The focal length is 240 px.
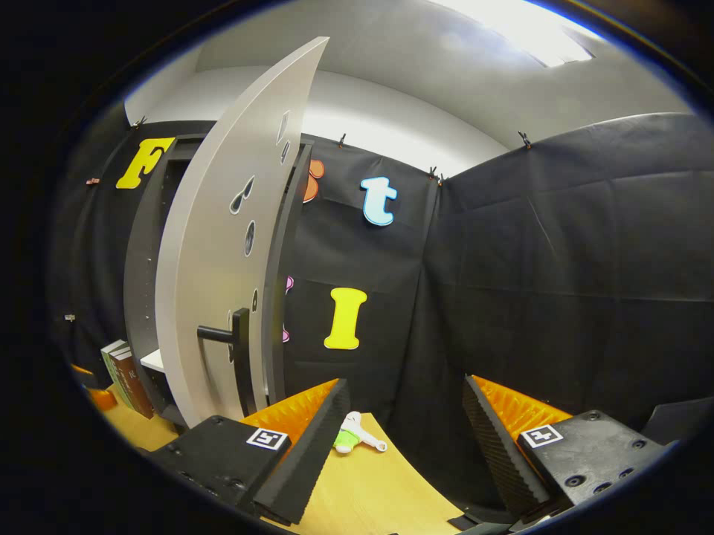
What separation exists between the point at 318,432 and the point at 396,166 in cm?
130.2

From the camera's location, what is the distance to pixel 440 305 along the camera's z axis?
0.976 metres

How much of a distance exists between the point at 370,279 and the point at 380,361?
46.9 centimetres

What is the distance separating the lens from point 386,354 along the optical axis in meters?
1.110

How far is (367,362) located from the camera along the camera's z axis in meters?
1.070

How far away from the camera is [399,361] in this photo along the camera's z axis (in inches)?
44.85

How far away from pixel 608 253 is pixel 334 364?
1122 millimetres

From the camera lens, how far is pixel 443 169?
4.500 feet

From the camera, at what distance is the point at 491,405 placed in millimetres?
86

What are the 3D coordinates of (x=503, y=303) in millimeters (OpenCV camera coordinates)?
(467, 133, 656)

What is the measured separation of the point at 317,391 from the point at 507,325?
2.318ft

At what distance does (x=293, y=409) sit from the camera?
101 millimetres

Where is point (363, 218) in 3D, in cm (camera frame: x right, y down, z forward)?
(2.4, -25.2, 107.0)

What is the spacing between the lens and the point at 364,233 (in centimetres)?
107.3

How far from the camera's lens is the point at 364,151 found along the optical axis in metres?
1.093

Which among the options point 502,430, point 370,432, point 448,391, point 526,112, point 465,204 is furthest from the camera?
point 526,112

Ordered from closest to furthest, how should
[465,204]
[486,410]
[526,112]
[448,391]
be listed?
[486,410] → [448,391] → [465,204] → [526,112]

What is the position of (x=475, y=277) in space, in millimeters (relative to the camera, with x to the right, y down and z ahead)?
(440, 42, 808)

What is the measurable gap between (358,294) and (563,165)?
1005mm

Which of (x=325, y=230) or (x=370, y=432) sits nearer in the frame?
(x=370, y=432)

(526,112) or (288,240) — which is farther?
(526,112)

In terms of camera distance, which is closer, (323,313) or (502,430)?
(502,430)
